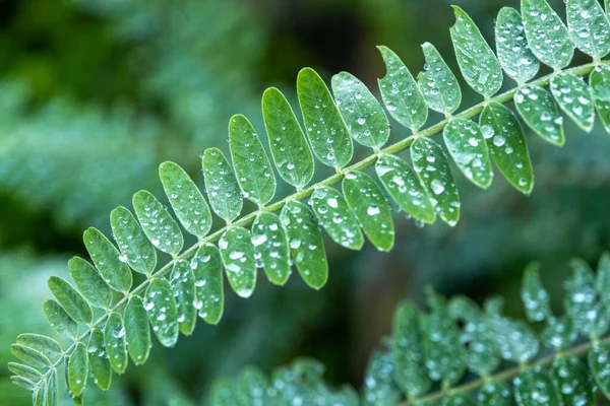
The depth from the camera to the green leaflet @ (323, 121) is 9 inches.
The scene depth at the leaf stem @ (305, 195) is 9 inches.
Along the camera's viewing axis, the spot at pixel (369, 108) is 9 inches out.
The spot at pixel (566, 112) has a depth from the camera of 9 inches.
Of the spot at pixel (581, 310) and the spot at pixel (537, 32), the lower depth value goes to the spot at pixel (537, 32).
